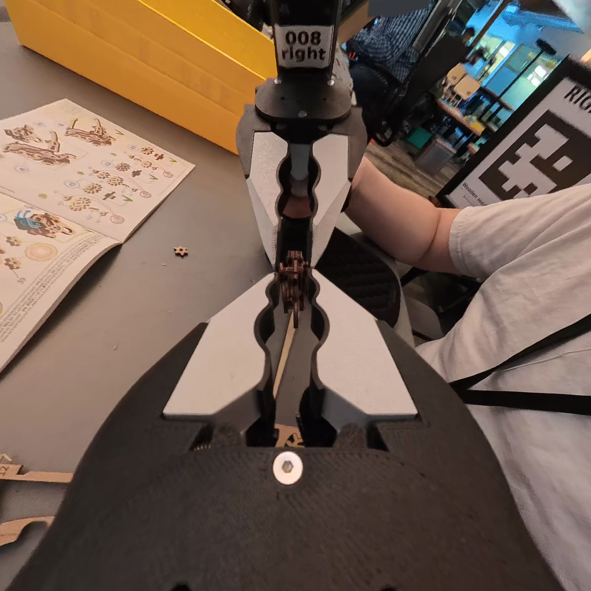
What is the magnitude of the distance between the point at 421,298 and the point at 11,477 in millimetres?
1940

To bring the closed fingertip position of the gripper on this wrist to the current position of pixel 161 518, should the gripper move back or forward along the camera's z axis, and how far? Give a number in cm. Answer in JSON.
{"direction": "back", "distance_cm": 10.9}

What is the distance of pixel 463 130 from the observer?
13.005 ft

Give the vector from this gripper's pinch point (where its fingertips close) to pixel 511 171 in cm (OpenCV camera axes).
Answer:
(47.6, -25.8, 39.4)

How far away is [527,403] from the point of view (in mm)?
231

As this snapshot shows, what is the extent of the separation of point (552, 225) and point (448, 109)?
4362mm

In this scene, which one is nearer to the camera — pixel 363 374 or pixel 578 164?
pixel 363 374

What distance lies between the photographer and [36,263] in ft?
0.519

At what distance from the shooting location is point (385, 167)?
2.983 m

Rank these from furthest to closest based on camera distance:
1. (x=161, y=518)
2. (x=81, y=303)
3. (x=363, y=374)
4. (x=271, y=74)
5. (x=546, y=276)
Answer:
(x=271, y=74)
(x=546, y=276)
(x=81, y=303)
(x=363, y=374)
(x=161, y=518)

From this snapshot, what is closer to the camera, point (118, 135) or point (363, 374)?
point (363, 374)

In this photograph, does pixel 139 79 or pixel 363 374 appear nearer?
pixel 363 374

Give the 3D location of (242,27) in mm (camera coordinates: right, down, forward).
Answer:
(-84, -426, 394)

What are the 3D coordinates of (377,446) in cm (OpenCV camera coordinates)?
(2.0, 3.7, 6.1)

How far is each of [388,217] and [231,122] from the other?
0.823ft

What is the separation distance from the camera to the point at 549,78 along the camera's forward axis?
1.573 ft

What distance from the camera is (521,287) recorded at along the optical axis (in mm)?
282

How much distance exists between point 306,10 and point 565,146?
0.610 metres

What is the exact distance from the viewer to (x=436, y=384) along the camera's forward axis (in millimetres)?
71

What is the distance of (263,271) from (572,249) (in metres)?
0.320

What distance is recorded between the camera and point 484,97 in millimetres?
4186

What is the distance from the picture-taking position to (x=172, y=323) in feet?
0.628

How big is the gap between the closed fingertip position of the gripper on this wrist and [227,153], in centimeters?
29.3

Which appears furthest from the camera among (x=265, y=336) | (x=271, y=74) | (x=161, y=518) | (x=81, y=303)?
(x=271, y=74)

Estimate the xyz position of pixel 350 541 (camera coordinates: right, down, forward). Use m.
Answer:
(0.009, 0.041, 0.041)

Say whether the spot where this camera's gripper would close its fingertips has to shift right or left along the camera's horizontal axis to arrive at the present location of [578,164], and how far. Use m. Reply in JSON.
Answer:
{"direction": "right", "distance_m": 0.527}

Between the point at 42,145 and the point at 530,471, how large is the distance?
1.711 feet
